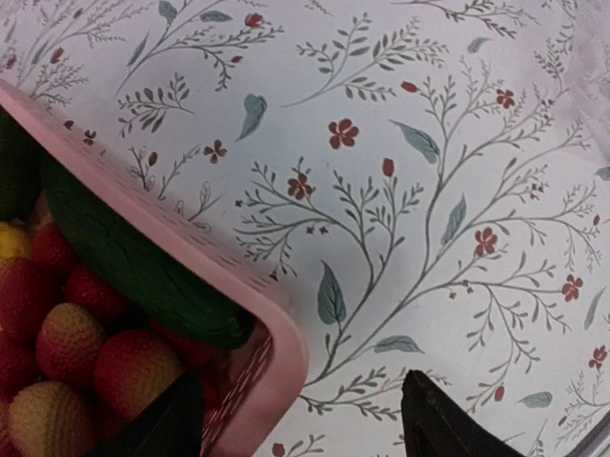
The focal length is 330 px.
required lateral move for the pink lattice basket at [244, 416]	Left.
